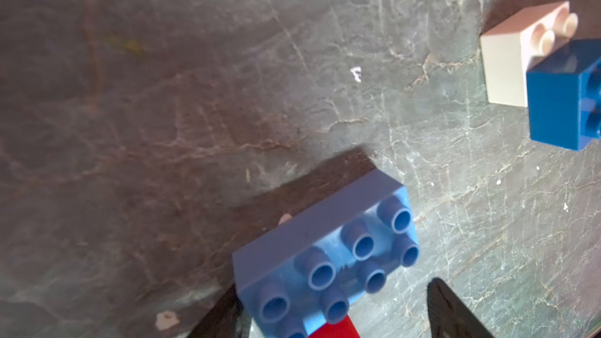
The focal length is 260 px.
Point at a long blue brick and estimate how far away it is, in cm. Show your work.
Pixel: (576, 84)
Edge pixels: (580, 39), (586, 145)
Span in the image = √((586 - 580)² + (145 - 39)²) = 106 px
Actual span ≈ 4.2 cm
Depth = focal length × actual span / span in the image = 260 × 4.2 / 106 = 10.3 cm
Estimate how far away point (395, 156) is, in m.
0.114
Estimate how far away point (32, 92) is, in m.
0.062
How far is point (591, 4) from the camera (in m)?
0.150
